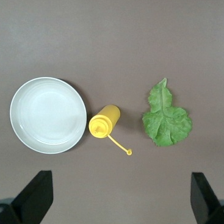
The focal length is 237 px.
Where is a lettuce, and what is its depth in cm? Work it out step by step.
Location: (166, 118)
Edges: (149, 93), (178, 141)
Size in pixels = √((178 − 149)² + (141 − 93)²) = 56 px
Actual size ≈ 14.2 cm
Distance from the camera = focal length × actual size / size in pixels = 237 × 14.2 / 56 = 60.1 cm
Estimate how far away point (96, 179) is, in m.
0.636
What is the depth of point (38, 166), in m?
0.640
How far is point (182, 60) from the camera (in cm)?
58.8
